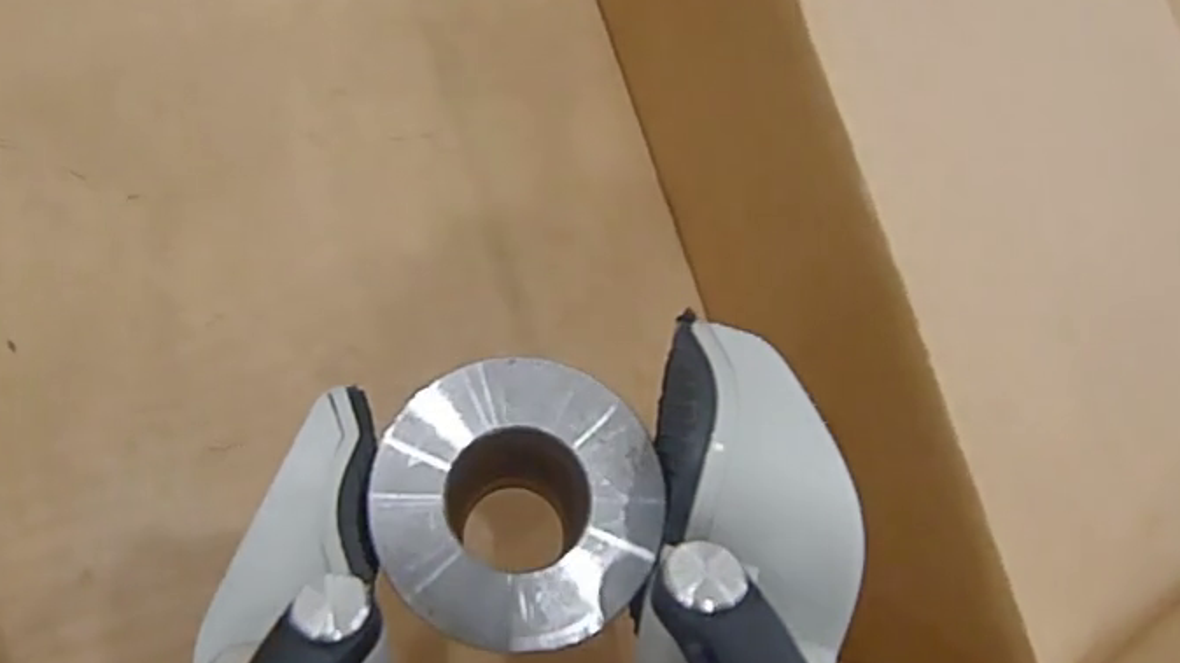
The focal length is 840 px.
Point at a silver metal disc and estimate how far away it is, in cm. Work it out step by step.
Pixel: (510, 424)
Edge pixels: (516, 359), (516, 651)
Span in the image = 651 - 359 = 292 px
Actual span ~ 3.8 cm
Depth = focal length * actual span / span in the image = 840 * 3.8 / 292 = 10.9 cm
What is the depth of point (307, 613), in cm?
8.8
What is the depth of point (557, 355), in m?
0.195
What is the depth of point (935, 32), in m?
0.159
